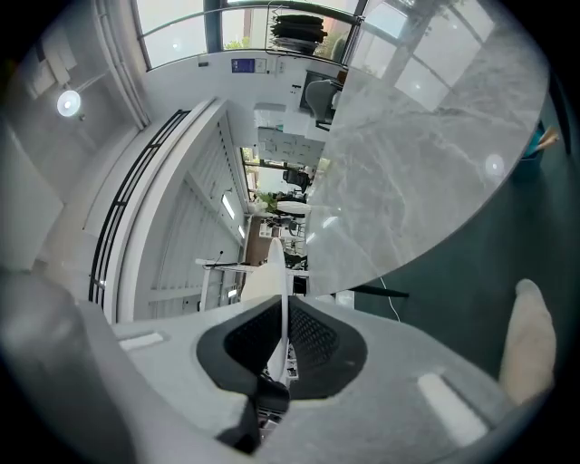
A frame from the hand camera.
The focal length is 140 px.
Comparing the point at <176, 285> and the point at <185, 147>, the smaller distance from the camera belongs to the point at <185, 147>.
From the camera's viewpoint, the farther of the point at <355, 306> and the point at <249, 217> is the point at <249, 217>.
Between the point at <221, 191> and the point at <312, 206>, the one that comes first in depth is the point at <312, 206>.
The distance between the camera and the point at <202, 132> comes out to 1.81 m.
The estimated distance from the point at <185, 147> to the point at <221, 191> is 2.16 m.
